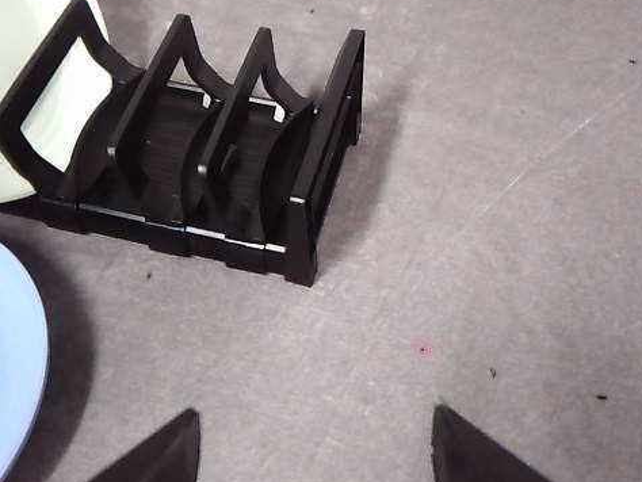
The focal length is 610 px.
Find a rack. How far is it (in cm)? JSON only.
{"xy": [207, 168], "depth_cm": 28.9}
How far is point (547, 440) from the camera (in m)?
0.297
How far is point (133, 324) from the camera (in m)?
0.335
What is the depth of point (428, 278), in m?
0.342
